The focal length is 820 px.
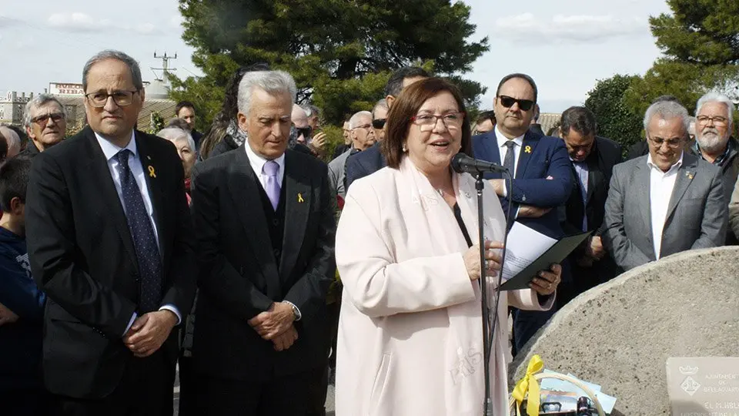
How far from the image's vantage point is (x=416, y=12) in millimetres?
24719

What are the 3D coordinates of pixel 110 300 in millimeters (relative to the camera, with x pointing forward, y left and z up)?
(3568, 1121, -401)

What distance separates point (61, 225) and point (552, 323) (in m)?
2.55

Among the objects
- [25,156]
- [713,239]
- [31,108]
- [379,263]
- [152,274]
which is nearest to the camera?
[379,263]

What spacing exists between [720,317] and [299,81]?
19.9 meters

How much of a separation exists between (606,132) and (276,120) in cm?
2506

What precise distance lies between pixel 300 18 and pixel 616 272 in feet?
64.0

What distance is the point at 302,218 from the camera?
14.0 feet

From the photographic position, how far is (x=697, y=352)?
457cm

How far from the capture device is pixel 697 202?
5.44m

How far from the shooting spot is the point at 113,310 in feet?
11.7

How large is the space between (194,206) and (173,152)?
322 millimetres

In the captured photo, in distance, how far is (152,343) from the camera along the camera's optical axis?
3738mm

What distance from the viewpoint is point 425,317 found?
329 centimetres

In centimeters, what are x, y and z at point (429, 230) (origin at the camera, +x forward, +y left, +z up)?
(335, -24, -9)

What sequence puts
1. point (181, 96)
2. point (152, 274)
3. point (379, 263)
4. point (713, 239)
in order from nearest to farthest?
point (379, 263) < point (152, 274) < point (713, 239) < point (181, 96)

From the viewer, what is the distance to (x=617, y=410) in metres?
4.52

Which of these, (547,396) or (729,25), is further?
(729,25)

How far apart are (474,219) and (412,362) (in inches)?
25.8

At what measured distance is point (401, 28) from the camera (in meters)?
24.9

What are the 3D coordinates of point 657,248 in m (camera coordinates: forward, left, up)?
(5.53, -1.93, -0.27)

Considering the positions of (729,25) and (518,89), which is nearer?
(518,89)

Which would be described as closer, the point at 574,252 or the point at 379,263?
the point at 379,263
